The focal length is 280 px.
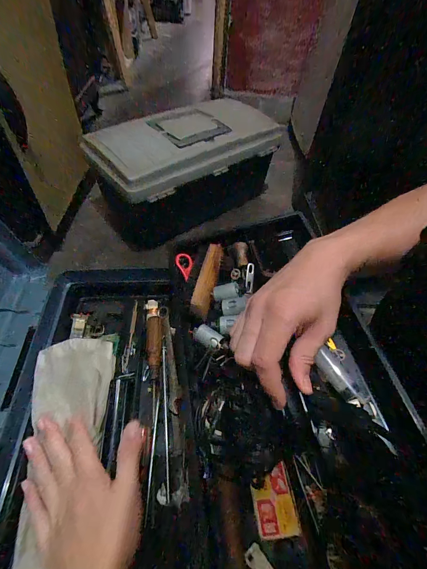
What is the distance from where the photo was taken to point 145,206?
0.67m

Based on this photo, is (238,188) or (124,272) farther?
(238,188)

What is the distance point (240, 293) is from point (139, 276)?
20.2 cm

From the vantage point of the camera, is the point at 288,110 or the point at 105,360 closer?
the point at 105,360

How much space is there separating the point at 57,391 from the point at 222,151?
23.21 inches

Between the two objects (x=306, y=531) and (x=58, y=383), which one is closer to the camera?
(x=306, y=531)

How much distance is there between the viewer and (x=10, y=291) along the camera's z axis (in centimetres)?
41.0

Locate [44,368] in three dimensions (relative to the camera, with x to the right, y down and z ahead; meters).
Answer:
(-0.218, 0.109, 0.368)

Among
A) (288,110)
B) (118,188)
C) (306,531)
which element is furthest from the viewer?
(288,110)

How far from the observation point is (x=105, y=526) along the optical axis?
0.25m

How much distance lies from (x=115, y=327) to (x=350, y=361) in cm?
34.3

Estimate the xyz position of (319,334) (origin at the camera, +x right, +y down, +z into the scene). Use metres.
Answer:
(0.097, 0.046, 0.262)

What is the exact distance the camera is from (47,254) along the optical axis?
2.100 ft

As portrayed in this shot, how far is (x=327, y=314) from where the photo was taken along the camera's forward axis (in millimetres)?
254

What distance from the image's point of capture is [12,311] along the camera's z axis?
40.2cm

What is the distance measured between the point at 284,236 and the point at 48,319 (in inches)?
14.84

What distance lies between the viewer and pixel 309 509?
0.25 metres

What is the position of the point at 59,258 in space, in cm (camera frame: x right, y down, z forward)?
(-35.5, -5.9, 65.6)

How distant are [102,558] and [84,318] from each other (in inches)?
11.78

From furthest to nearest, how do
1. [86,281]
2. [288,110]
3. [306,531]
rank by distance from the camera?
[288,110]
[86,281]
[306,531]

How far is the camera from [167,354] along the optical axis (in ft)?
1.40

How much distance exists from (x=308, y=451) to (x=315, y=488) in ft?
0.09

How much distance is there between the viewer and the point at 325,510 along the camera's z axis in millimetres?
245
